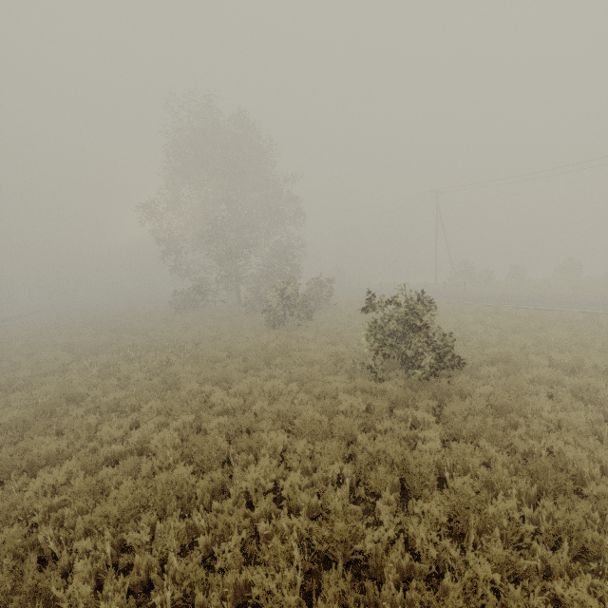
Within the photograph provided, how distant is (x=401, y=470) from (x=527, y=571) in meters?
1.98

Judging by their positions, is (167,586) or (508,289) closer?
(167,586)

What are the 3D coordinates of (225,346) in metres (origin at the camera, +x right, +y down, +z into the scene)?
(-3.84, 2.07, 14.88)

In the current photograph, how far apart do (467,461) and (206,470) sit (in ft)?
16.0

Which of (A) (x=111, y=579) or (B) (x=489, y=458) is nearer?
(A) (x=111, y=579)

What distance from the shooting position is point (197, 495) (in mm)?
5180

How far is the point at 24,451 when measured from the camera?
6883 mm

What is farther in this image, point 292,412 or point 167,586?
point 292,412

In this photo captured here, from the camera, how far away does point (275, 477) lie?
536cm

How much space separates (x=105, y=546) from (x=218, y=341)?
11.8 m

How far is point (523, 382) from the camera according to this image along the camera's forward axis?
8336mm

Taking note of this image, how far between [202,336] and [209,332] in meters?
2.61

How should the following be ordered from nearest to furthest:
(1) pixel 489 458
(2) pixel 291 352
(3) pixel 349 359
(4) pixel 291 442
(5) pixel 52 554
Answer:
(5) pixel 52 554, (1) pixel 489 458, (4) pixel 291 442, (3) pixel 349 359, (2) pixel 291 352

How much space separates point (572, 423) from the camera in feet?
19.9

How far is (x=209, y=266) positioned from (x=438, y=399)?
2667 centimetres

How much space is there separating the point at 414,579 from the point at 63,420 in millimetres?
9281

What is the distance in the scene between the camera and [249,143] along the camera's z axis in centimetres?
2695

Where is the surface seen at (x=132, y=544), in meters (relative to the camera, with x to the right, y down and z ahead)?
(-2.46, 3.45, 4.36)

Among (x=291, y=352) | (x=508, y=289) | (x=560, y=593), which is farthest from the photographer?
(x=508, y=289)

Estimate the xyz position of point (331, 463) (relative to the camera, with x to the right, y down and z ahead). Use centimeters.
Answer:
(52, 303, 580)

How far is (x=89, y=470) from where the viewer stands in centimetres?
609

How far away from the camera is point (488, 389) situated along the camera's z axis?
26.2 ft

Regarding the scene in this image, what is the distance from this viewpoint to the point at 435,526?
14.3 ft
